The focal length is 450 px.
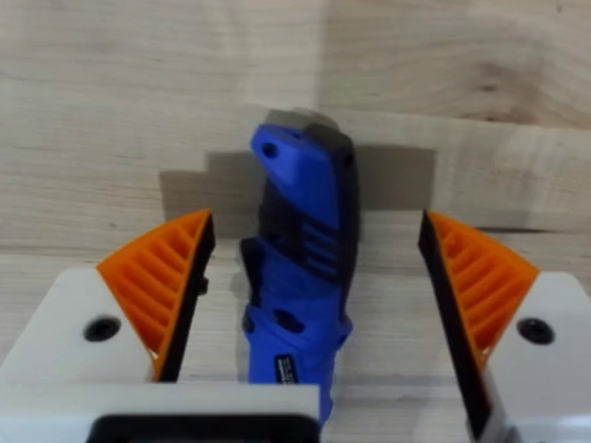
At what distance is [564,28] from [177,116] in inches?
7.28

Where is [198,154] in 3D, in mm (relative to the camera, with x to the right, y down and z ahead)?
(-48, -33, 224)

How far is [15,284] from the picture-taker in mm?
257

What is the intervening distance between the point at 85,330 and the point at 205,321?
6.17 inches

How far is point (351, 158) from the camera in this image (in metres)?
0.199

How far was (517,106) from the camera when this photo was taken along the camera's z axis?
0.216 metres

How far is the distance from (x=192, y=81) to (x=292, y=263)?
96mm

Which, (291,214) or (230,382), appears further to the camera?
(230,382)

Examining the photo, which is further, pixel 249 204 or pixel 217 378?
pixel 217 378

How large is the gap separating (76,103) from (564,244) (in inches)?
10.57

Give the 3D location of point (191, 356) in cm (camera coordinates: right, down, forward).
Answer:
(-6.5, 8.5, 28.7)

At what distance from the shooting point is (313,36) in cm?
20.2

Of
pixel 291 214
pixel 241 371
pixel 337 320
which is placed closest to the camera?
pixel 291 214

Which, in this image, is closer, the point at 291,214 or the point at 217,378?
the point at 291,214

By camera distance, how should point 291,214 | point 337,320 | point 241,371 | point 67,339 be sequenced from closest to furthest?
1. point 67,339
2. point 291,214
3. point 337,320
4. point 241,371

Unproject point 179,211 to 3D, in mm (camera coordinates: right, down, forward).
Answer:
(-61, -6, 239)

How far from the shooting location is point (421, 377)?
0.302m

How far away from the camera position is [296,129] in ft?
0.660

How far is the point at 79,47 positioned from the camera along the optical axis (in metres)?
0.202

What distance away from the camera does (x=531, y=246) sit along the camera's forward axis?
25.4cm

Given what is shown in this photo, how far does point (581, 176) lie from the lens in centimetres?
23.3

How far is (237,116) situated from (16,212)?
0.410ft

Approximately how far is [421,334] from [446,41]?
0.572 ft
